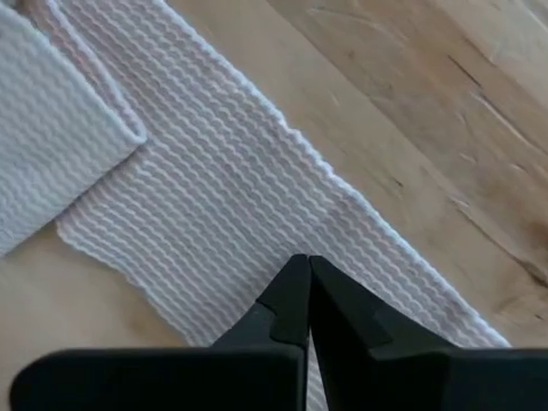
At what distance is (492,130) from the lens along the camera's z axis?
0.102 meters

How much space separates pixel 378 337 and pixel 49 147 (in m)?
0.105

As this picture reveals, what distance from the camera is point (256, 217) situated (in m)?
0.112

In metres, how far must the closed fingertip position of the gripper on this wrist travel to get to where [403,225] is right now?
0.031

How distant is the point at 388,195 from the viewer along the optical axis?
10.8 cm

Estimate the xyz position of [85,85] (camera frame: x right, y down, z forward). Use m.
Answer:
(-0.055, -0.035, 0.107)

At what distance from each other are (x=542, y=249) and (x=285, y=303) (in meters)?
0.081

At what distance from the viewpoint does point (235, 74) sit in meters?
0.107

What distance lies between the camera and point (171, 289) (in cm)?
12.0

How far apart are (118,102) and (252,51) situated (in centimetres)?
4.3

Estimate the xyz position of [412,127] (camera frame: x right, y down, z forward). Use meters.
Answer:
(0.039, -0.022, 0.105)

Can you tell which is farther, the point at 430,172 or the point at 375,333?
the point at 430,172

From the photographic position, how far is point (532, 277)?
0.107 m

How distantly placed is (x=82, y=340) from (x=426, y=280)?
11.9cm

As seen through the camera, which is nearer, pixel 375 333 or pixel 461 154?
pixel 375 333

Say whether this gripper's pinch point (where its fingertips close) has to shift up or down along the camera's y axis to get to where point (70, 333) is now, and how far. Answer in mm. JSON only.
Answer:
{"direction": "down", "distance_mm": 27}

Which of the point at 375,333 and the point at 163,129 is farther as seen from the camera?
the point at 163,129

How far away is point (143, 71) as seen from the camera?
0.360ft

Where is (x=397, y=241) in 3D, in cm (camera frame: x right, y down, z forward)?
(3.6, 1.0, 10.8)

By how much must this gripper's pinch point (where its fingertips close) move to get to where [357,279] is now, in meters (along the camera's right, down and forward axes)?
(0.015, 0.003, 0.002)

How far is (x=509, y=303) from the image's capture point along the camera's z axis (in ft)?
0.357

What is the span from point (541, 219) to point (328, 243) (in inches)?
2.38

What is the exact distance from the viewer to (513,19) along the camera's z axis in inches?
3.81

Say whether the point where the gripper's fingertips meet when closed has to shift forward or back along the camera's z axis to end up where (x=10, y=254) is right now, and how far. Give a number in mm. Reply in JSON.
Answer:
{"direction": "forward", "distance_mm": 20}

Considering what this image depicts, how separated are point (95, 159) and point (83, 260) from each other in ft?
0.121
